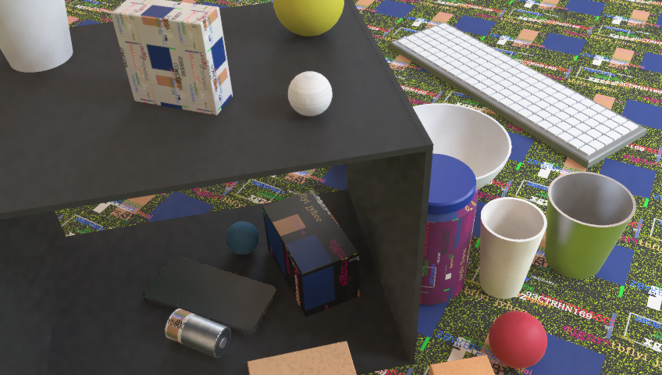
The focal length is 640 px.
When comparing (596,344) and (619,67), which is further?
(619,67)

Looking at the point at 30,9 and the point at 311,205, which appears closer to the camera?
the point at 30,9

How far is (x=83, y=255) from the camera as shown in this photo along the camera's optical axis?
79.3 cm

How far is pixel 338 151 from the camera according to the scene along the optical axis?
47.9 centimetres

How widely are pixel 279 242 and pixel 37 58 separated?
30.5cm

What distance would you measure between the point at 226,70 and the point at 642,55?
87.7cm

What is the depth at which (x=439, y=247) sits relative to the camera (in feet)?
2.155

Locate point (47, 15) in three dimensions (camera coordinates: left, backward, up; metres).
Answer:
(0.245, -0.555, 0.148)

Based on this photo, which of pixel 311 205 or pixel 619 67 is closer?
pixel 311 205

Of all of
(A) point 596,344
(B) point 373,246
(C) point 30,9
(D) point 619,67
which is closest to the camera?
(C) point 30,9

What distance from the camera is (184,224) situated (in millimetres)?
828

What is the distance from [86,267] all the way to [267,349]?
259mm

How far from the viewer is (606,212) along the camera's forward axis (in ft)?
2.441

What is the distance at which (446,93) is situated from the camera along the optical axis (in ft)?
3.447

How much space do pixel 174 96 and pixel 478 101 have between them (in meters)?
0.621

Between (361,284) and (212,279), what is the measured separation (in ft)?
0.563

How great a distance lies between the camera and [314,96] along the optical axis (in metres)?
0.491

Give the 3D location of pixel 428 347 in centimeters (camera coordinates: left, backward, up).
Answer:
(-10.4, -68.1, -16.9)

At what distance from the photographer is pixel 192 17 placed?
0.476 metres

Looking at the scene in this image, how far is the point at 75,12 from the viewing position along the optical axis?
52.33 inches

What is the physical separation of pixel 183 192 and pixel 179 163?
0.421m

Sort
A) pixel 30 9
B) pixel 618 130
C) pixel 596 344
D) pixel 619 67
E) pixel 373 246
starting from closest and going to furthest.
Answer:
pixel 30 9
pixel 596 344
pixel 373 246
pixel 618 130
pixel 619 67

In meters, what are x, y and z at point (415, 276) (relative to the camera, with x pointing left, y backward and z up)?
(-0.076, -0.578, -0.079)
